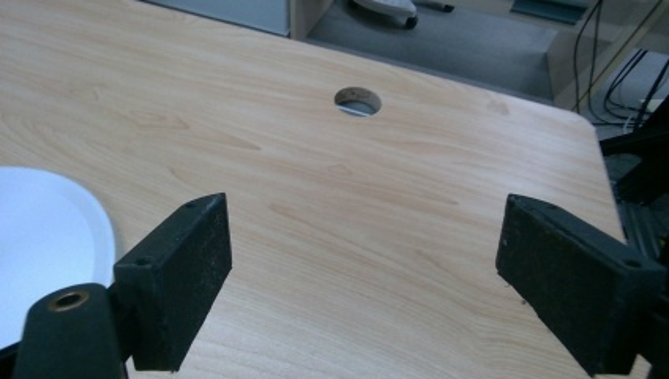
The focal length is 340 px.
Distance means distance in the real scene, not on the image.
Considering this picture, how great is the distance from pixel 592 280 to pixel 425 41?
1.723 m

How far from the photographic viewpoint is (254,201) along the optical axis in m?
0.268

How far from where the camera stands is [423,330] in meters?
0.217

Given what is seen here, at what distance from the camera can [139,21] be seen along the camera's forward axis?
1.377 ft

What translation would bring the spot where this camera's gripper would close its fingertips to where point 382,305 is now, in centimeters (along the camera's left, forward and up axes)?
(-2.4, 11.3, -6.8)

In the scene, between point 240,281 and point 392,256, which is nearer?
point 240,281

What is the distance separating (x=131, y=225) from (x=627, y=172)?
5.453 ft

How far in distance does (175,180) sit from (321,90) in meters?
0.175

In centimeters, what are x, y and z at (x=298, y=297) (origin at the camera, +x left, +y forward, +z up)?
(2.2, 22.4, -7.0)

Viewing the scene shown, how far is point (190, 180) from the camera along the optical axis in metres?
0.274

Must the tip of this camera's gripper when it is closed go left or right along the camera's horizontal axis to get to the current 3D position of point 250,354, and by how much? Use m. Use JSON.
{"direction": "left", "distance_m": 0.058}

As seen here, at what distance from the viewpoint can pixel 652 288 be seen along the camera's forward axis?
2.38 inches

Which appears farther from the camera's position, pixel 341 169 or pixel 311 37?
pixel 311 37

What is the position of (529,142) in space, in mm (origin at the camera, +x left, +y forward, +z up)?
(-198, 344, 48)

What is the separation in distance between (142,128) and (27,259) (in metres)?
0.136

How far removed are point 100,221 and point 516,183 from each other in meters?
0.335

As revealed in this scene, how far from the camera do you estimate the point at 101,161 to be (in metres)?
0.278

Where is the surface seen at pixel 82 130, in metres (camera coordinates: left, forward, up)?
(0.220, 0.299, 0.053)

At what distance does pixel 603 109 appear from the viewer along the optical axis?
1.451 metres

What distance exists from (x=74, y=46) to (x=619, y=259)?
0.491 metres

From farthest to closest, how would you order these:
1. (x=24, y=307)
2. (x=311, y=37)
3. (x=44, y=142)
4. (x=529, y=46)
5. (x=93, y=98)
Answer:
1. (x=529, y=46)
2. (x=311, y=37)
3. (x=93, y=98)
4. (x=44, y=142)
5. (x=24, y=307)

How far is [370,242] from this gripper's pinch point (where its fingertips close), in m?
0.146

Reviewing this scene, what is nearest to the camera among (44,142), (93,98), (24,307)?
(24,307)

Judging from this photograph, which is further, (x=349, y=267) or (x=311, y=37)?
(x=311, y=37)

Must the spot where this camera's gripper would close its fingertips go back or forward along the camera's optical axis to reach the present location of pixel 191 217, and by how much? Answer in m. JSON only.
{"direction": "back", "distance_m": 0.031}

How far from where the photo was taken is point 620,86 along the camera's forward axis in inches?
61.62

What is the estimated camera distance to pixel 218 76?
363 millimetres
